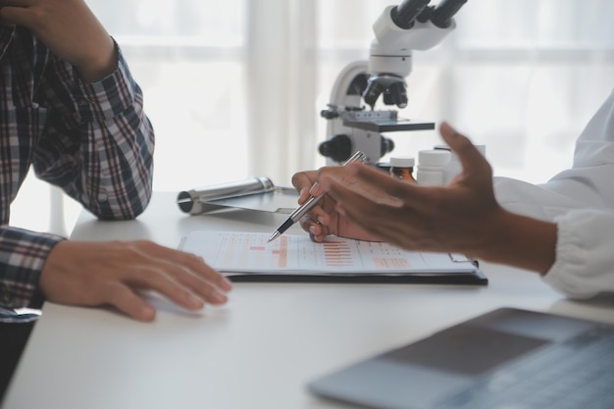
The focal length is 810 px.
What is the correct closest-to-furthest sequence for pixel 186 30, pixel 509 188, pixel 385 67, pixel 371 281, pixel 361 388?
1. pixel 361 388
2. pixel 371 281
3. pixel 509 188
4. pixel 385 67
5. pixel 186 30

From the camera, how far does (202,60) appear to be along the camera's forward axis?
266 cm

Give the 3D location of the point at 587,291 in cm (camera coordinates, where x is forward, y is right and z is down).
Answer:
(92, 32, 10)

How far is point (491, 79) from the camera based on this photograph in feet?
9.21

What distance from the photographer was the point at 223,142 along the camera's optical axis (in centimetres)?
273

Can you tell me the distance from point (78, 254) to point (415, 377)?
460 mm

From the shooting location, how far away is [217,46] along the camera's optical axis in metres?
2.65

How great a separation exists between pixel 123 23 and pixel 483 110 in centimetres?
124

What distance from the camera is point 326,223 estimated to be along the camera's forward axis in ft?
3.86

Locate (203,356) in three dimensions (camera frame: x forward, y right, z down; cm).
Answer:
(75, -10, 14)

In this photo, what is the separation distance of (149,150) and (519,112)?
1.68 meters

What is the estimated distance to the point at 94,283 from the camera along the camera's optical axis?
889 mm

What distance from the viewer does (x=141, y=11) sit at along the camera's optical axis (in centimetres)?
260

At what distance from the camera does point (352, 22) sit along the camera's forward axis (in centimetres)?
268

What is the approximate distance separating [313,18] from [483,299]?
1.84m

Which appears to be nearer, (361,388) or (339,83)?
(361,388)

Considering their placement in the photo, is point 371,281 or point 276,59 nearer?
point 371,281

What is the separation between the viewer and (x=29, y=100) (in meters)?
1.37

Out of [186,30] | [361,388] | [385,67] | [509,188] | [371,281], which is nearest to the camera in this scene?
[361,388]

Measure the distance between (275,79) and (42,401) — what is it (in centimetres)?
208

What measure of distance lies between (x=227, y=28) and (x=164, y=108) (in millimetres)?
332

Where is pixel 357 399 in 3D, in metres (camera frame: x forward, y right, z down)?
(0.62, 0.04, 0.15)
